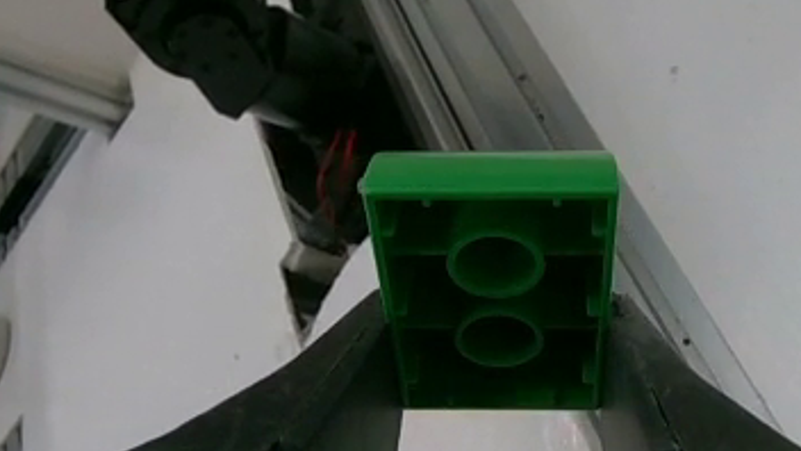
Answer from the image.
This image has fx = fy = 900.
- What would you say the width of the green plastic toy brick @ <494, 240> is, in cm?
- 3.0cm
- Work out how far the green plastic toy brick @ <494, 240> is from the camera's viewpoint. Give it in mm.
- 118mm
